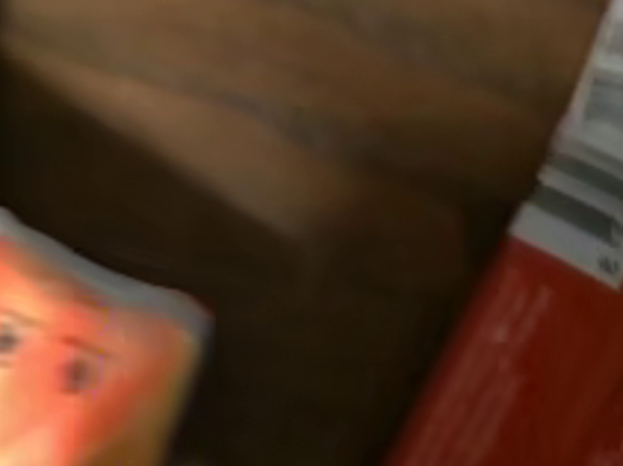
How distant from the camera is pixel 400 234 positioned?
12.0 centimetres

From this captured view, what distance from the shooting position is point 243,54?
0.12 m

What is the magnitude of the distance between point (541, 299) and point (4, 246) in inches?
2.32

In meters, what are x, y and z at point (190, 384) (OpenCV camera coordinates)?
(-0.016, 0.020, 0.124)

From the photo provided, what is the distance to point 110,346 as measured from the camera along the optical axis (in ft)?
0.33

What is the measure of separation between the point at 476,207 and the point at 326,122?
0.072 ft

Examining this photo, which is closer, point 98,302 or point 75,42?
point 98,302

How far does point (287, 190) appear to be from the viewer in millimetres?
123

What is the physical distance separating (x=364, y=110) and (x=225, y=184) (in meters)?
0.02

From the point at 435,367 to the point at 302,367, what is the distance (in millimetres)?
19

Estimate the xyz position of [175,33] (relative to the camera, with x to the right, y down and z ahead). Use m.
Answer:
(-0.018, -0.026, 0.126)

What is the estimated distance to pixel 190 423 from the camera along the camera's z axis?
124 mm

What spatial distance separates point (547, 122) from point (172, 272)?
0.167ft

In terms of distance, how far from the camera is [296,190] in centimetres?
12.3

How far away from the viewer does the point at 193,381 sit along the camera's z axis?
0.406 ft

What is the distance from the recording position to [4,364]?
0.10 metres

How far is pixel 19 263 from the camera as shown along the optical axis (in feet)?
0.33

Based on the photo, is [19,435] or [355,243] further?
[355,243]

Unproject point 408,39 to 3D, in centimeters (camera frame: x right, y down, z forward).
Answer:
(1.2, -2.4, 12.1)
